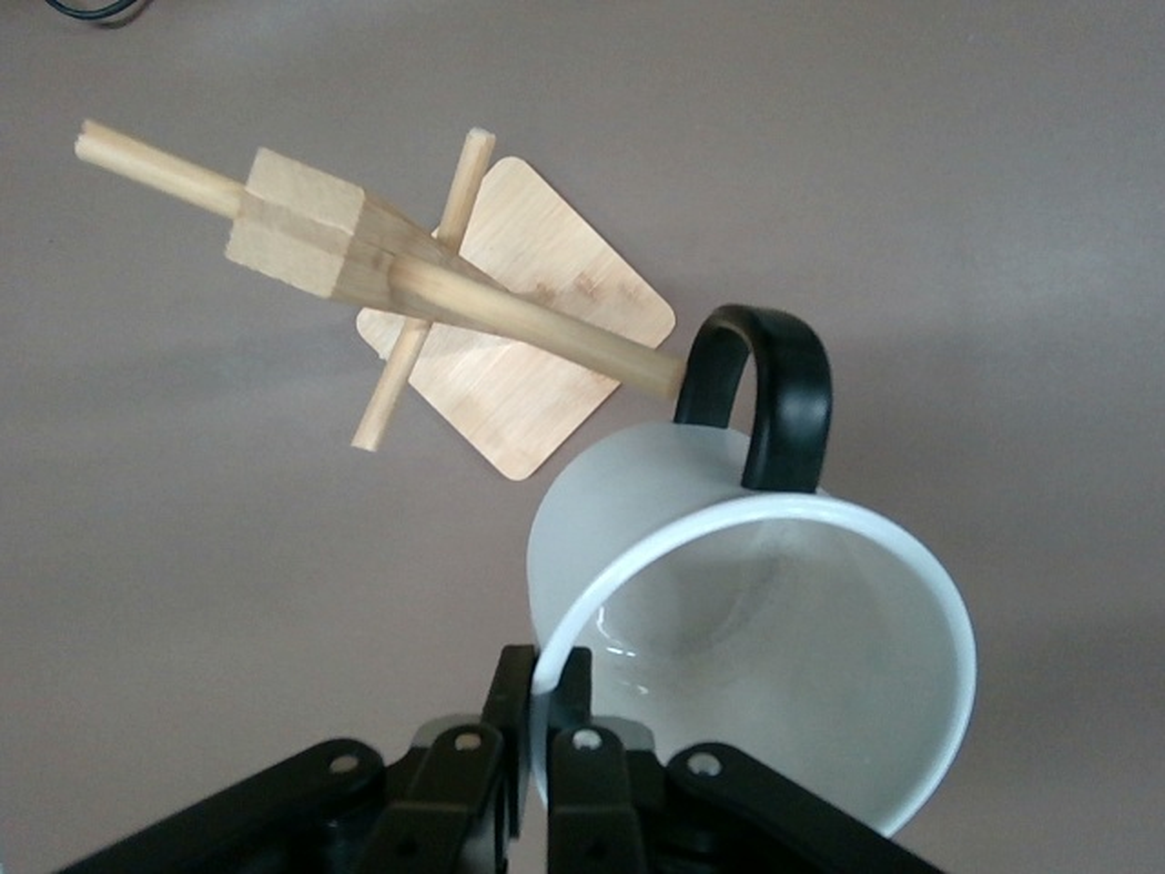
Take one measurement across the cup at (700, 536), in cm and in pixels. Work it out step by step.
True size ~ 10.3 cm
Opposite edges: (546, 495), (966, 609)
Size in pixels = sqrt((966 - 546)**2 + (609 - 495)**2) = 435 px
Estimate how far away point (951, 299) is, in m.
0.475
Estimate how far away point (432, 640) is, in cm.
51.6
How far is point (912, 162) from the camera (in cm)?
46.6
